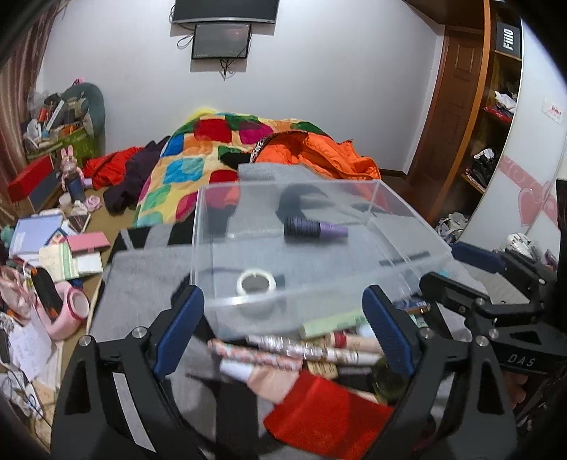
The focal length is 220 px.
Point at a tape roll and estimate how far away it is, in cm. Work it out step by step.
Pixel: (254, 280)
Edge pixels: (237, 283), (274, 279)
Span in pixels = √((274 - 237)² + (283 - 279)²) = 37 px
Physical span ≈ 3.6 cm
Depth = focal length · physical span / span in pixels = 220 · 3.6 / 37 = 21.4 cm
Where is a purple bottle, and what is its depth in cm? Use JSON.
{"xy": [296, 225], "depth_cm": 28.0}
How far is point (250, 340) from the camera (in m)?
0.150
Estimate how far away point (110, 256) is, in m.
0.225
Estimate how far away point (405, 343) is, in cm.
6.4
